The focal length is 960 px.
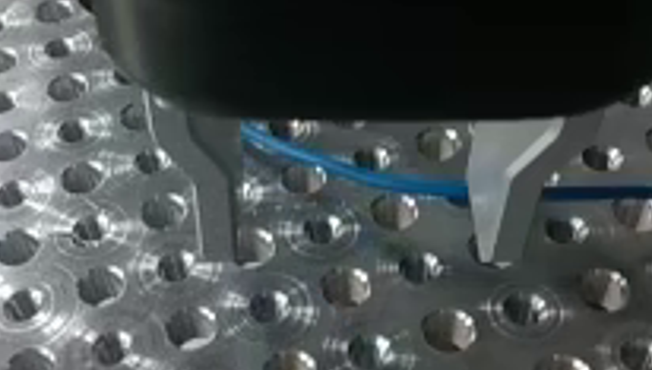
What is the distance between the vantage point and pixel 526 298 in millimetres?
170

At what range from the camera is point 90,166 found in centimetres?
19.6

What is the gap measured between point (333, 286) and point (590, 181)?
54mm

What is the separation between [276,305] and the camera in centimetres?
17.1

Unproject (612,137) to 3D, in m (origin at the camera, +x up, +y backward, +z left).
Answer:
(0.009, -0.194, -0.057)

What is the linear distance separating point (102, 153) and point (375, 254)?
0.205ft

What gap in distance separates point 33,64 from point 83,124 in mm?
25

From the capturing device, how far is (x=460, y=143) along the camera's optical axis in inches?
7.68

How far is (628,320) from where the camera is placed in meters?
0.166

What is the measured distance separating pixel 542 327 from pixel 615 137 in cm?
4.9

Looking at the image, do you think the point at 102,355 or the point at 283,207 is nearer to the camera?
the point at 102,355

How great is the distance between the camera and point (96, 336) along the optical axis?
0.169 m

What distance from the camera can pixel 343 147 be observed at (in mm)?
196

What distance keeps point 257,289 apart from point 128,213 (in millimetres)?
33

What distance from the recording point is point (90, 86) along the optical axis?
21.2 cm

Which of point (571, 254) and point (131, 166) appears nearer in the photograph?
point (571, 254)

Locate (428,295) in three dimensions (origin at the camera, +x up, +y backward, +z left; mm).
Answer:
(-20, -171, -18)

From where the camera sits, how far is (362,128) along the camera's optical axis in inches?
7.80

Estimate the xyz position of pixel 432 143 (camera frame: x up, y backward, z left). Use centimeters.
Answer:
(0.8, -19.5, -2.1)

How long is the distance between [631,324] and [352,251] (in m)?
0.050
